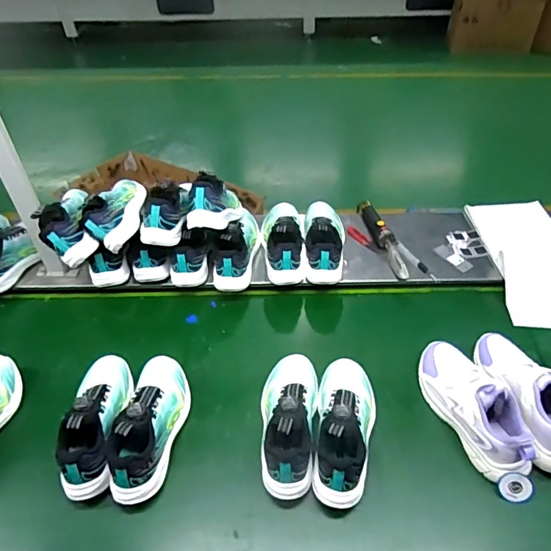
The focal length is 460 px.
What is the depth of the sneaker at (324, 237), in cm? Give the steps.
Edges: (324, 202), (324, 284)
Physical span parallel to the image plane ≈ 18.5 cm
Span in pixels = 284 − 202 = 82 px
Distance from the camera = focal length × physical span / span in pixels = 460 × 18.5 / 82 = 103.8 cm
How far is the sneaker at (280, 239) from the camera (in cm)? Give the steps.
Edges: (280, 202), (287, 285)
Physical span parallel to the image plane ≈ 18.4 cm
Span in pixels = √((287 − 280)² + (285 − 202)²) = 83 px
Distance from the camera = focal length × physical span / span in pixels = 460 × 18.4 / 83 = 102.0 cm
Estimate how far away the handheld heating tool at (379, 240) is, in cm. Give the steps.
Edges: (360, 203), (408, 277)
Physical span parallel to the image plane ≈ 20.8 cm
Span in pixels = √((408 − 360)² + (277 − 203)²) = 88 px
Distance from the camera = focal length × physical span / span in pixels = 460 × 20.8 / 88 = 108.7 cm
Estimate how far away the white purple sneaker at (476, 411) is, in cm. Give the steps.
Edges: (429, 343), (527, 475)
Physical span parallel to the image plane ≈ 27.1 cm
Span in pixels = √((527 − 429)² + (475 − 343)²) = 164 px
Distance from the camera = focal length × physical span / span in pixels = 460 × 27.1 / 164 = 76.0 cm
